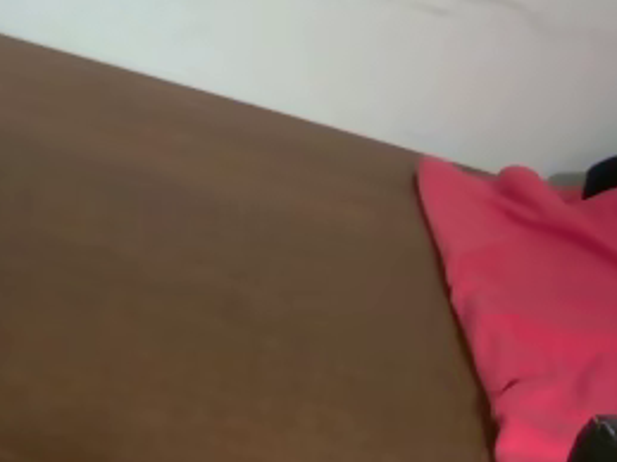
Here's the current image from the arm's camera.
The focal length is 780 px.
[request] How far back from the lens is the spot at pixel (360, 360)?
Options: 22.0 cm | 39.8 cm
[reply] 39.8 cm
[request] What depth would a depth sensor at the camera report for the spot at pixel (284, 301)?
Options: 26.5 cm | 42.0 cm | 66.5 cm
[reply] 42.0 cm
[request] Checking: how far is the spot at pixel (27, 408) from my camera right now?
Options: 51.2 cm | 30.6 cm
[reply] 30.6 cm
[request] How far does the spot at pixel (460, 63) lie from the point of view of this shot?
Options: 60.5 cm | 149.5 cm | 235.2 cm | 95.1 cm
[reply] 60.5 cm
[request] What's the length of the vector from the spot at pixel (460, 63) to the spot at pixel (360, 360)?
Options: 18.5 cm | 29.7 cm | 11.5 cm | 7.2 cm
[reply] 29.7 cm
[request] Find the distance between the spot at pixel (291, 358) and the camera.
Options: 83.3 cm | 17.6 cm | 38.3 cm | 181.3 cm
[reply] 38.3 cm
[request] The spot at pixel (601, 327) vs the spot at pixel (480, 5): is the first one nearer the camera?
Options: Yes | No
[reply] Yes
